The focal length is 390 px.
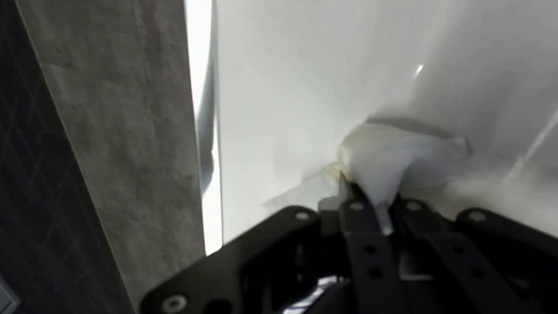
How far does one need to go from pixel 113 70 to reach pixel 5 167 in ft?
4.085

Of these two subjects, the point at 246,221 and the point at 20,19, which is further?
the point at 20,19

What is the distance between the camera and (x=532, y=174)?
0.477 feet

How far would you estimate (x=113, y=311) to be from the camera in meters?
3.402

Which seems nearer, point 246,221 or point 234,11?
point 234,11

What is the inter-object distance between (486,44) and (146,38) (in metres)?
1.342

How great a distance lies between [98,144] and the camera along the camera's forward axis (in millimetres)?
1814

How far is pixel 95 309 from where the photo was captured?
3.525 m

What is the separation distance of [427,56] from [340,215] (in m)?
0.062

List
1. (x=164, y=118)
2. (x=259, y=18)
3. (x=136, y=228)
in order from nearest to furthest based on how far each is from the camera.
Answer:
1. (x=259, y=18)
2. (x=164, y=118)
3. (x=136, y=228)

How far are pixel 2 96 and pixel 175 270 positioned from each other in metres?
1.358

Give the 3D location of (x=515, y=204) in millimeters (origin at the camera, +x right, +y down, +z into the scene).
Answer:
(98, 20, 156)

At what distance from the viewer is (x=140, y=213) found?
83.77 inches

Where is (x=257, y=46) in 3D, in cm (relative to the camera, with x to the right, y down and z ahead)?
(-0.8, -4.3, 15.0)

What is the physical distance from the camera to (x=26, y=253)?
3.054 metres

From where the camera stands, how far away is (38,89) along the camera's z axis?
5.510 feet

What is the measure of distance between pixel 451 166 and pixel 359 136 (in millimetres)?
38

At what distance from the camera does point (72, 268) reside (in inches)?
118.17

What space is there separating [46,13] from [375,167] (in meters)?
1.579

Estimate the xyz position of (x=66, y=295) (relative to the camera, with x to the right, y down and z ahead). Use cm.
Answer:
(-186.5, 122.0, 348.1)

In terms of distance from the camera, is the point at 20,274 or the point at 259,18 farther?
the point at 20,274

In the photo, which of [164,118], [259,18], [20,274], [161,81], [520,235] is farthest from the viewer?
[20,274]

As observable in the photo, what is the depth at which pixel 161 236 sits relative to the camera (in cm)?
224.6
